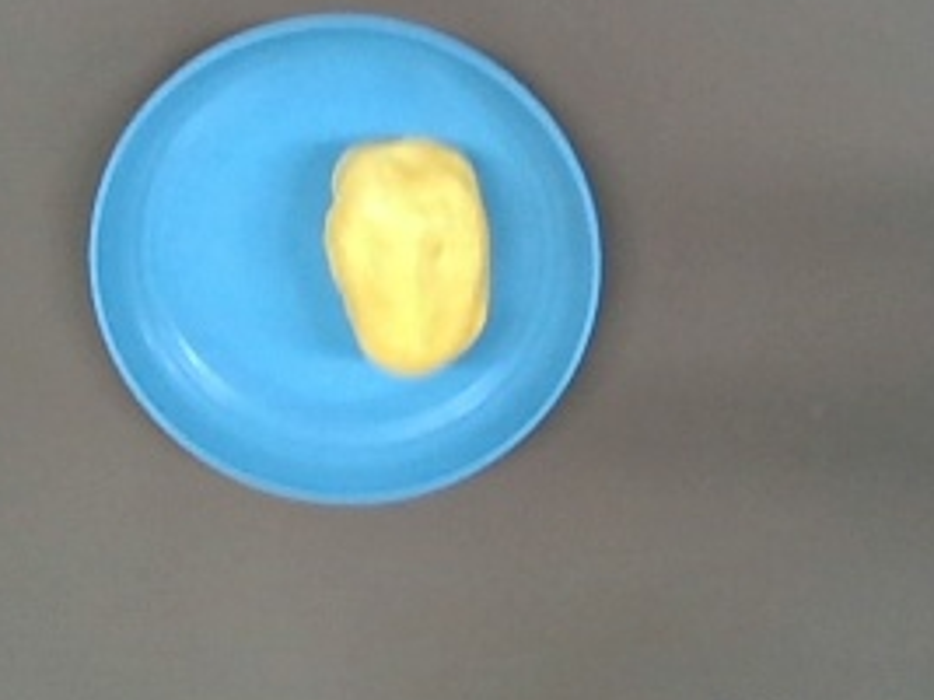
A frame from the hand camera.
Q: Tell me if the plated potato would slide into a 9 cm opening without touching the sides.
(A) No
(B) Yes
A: B
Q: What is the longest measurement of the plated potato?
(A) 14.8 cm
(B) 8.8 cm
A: B
